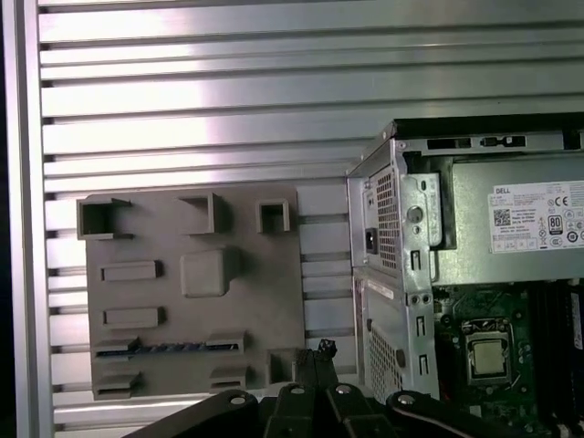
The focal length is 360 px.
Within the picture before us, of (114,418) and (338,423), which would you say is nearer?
(338,423)

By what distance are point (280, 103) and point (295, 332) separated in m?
0.238

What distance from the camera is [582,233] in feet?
0.736

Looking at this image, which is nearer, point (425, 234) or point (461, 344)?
point (425, 234)

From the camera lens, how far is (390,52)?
0.384m

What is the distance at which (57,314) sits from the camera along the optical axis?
370 millimetres

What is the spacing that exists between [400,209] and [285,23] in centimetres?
27.8

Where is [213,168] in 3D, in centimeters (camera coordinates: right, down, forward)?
(-8.2, -5.7, 37.6)

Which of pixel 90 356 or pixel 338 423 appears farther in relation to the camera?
pixel 90 356

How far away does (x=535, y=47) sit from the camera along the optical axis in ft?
1.277

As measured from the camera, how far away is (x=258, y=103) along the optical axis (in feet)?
1.241

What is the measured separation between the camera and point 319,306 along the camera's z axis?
14.75 inches

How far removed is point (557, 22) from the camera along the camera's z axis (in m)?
0.391

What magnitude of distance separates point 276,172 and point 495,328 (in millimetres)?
271

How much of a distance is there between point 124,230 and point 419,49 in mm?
364

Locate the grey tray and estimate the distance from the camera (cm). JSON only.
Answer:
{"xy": [245, 310], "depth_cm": 36.6}

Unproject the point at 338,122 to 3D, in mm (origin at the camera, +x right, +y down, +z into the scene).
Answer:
(49, -105, 380)

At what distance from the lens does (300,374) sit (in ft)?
0.472
